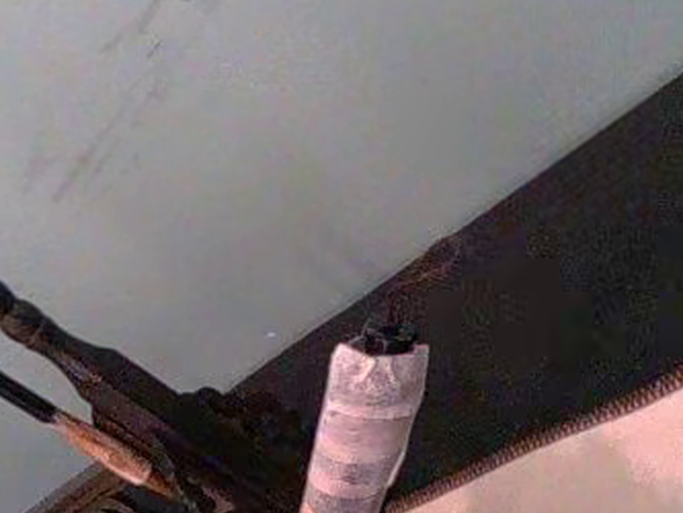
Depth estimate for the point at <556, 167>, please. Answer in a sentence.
The range from the camera to the point at <556, 167> is 37.9 centimeters.

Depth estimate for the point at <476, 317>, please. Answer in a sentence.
The range from the camera to the point at <476, 317> is 35.4 centimeters.

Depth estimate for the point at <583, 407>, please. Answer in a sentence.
The range from the camera to the point at <583, 407> is 27.9 centimeters.

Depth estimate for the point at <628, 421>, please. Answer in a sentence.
The range from the camera to the point at <628, 421> is 25.8 centimeters.

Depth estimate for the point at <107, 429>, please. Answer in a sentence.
The range from the camera to the point at <107, 429> is 25.7 centimeters.

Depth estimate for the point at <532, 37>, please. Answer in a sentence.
The range from the camera to the point at <532, 37> is 35.6 centimeters.

